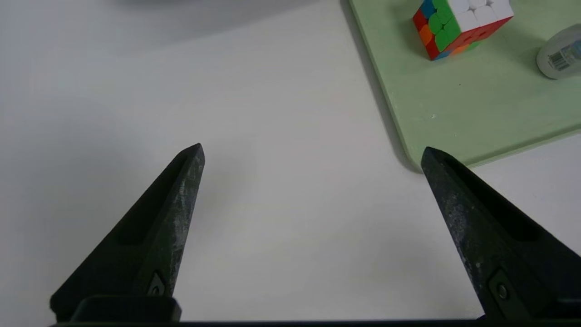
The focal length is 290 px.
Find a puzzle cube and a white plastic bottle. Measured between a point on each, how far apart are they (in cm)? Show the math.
Puzzle cube: pixel (455, 23), depth ~ 26.4 cm
White plastic bottle: pixel (559, 53), depth ~ 29.4 cm
Offset in the image plane ~ 12.4 cm
Depth offset = 29.4 - 26.4 = 3.0 cm
Distance = sqrt(offset in the image plane**2 + depth offset**2) = sqrt(12.4**2 + 3.0**2) = 12.8 cm
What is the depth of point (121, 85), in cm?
30.5
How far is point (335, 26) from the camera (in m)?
0.322
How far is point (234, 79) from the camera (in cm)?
31.0
